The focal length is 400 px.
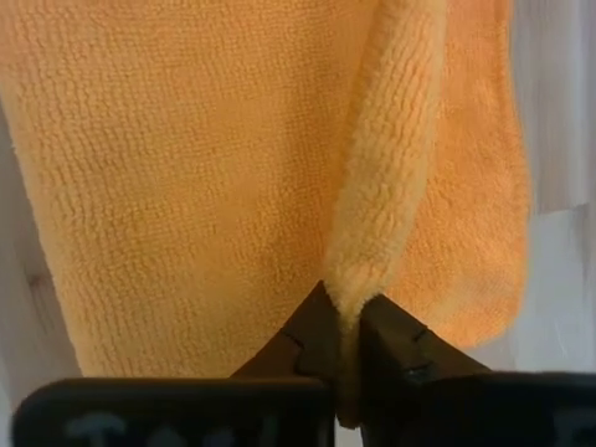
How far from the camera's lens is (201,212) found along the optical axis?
0.383ft

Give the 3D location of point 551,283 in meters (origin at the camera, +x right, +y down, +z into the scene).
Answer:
(0.105, 0.025, 0.166)

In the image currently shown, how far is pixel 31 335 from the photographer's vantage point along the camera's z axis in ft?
0.365

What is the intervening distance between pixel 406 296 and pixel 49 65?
0.122 m

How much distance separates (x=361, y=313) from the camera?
0.084m

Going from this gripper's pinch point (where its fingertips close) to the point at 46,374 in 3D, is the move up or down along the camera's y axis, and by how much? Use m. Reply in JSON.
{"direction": "down", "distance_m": 0.024}

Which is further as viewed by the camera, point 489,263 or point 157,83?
point 489,263

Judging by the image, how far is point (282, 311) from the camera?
0.409ft

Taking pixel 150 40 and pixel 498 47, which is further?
pixel 498 47

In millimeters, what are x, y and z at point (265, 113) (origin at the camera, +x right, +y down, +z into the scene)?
(-10, -33, 122)

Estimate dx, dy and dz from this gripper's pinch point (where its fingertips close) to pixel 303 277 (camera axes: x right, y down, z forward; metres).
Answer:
(-0.008, -0.002, 0.017)

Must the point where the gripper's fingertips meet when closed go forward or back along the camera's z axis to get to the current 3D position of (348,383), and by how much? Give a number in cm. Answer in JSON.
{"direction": "back", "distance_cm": 2.2}

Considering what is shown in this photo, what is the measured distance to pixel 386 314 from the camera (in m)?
0.082

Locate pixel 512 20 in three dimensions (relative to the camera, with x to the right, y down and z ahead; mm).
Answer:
(79, -75, 148)

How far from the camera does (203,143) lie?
11.6 cm

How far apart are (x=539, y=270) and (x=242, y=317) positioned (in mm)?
123

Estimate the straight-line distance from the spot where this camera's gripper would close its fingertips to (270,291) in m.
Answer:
0.024

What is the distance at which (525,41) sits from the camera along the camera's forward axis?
0.497 ft

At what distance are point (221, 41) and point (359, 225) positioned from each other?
0.066 metres

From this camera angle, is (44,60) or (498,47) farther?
(498,47)

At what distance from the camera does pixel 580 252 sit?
0.555 feet

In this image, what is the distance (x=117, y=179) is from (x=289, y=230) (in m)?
0.051

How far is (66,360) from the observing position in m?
0.114

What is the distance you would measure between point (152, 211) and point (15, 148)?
3.7 centimetres
